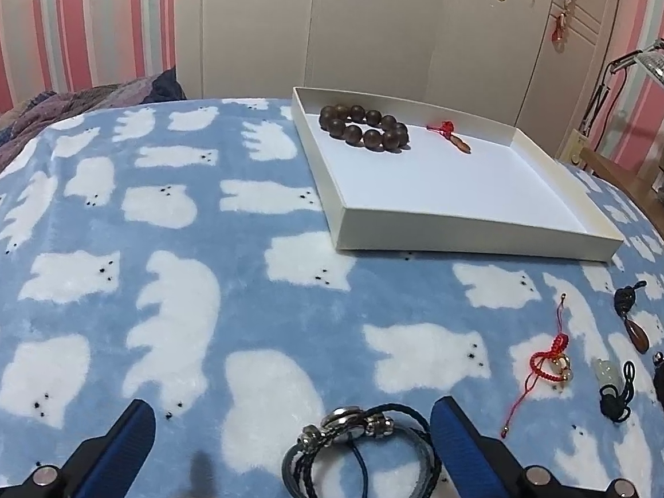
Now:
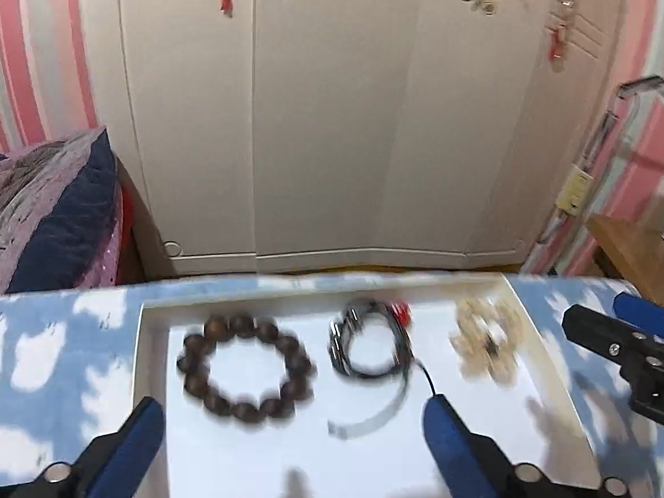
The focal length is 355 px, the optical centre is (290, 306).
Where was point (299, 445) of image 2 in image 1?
[409, 165]
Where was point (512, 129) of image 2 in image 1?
[520, 99]
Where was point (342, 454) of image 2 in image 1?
[437, 174]
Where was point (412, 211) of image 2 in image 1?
hidden
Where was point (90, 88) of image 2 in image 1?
[143, 43]
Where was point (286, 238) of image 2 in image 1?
hidden
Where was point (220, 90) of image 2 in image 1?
[281, 41]
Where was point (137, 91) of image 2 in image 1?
[209, 34]
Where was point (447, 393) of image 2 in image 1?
[493, 171]
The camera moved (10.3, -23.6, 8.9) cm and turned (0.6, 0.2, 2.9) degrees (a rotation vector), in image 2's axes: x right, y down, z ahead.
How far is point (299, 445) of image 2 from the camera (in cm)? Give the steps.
Same point in image 1: (409, 165)
Lens distortion: too large to triangulate
Depth by eye ≈ 22.9 cm
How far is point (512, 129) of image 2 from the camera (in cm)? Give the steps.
Same point in image 1: (520, 99)
Lens distortion: too large to triangulate
Depth by eye ≈ 83.8 cm
